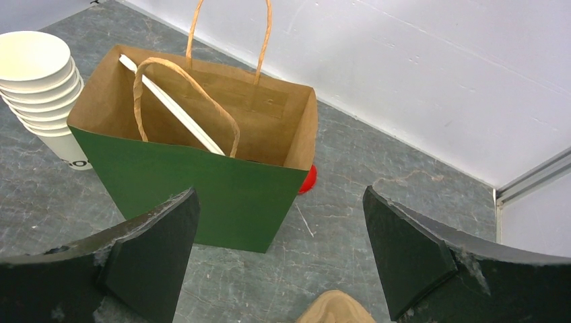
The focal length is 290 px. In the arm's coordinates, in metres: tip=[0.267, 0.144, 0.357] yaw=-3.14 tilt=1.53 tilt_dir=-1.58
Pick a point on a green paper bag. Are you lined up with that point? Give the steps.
Green paper bag: at (246, 185)
Where the gripper would land if it went straight down: (236, 312)
Offset right in the picture ~ -0.012 m (measured in the arm's xy plane; from this camera angle, the point appears right of the landing spot)
Offset up in the picture ~ 0.081 m
Picture right, in the arm's axes = (cos(yaw), sin(yaw)) = (cos(-3.14), sin(-3.14)) = (-1.000, -0.002)
Picture up, in the arm's axes = (-sin(yaw), cos(yaw)) = (0.002, -1.000)
Move = offset right * picture right + offset up * picture up = -0.012 * (-1.000, -0.002) + 0.081 * (0.002, -1.000) = (0.012, -0.081) m
Target = tip + move = (0.267, 0.144) + (0.012, -0.081) = (0.279, 0.063) m
Distance to move = sqrt(0.012**2 + (-0.081)**2) = 0.082 m
Lined up (within 0.02 m)? 0.082 >= 0.02, so no
